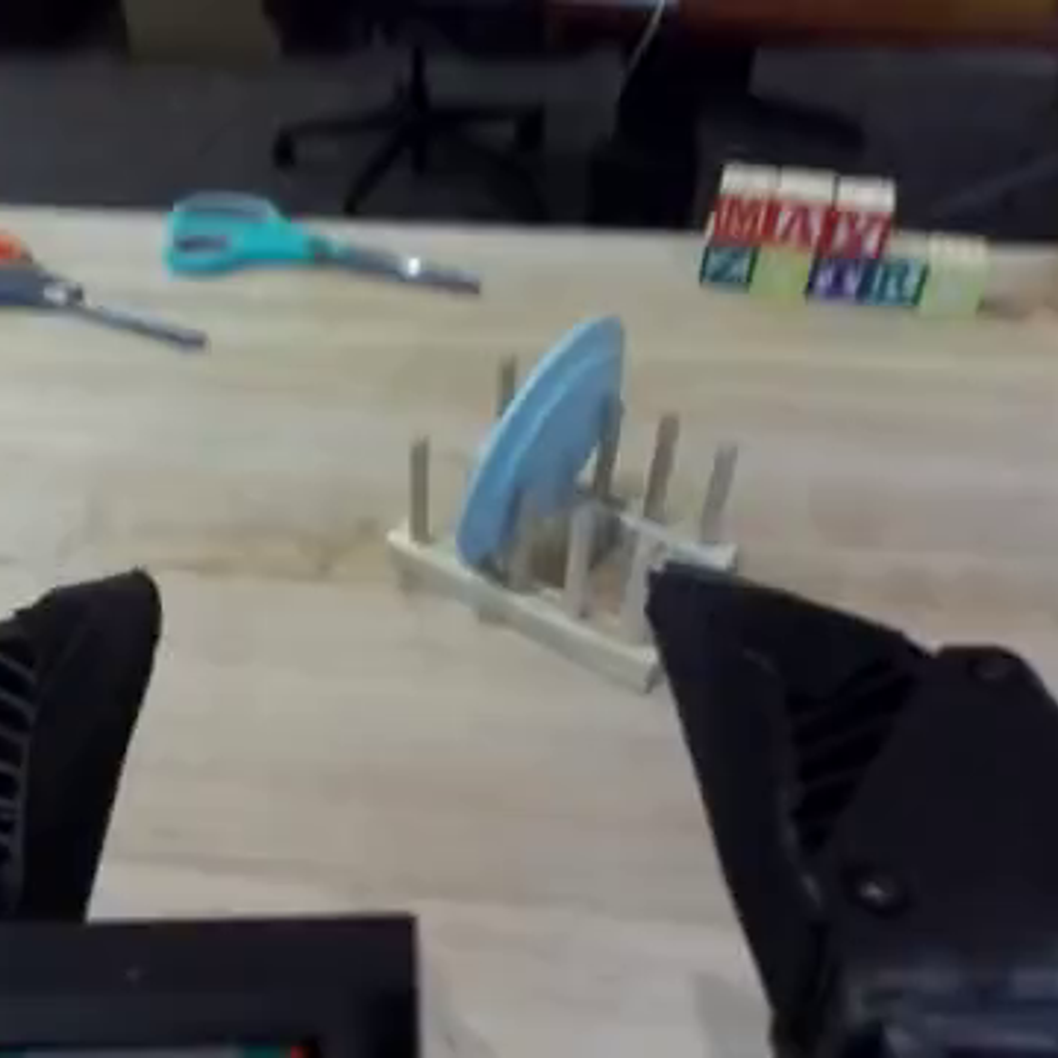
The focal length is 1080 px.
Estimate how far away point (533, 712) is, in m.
0.415
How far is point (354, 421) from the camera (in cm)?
54.5
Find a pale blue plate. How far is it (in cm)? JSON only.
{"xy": [545, 439], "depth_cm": 39.8}
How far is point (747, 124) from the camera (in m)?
1.855
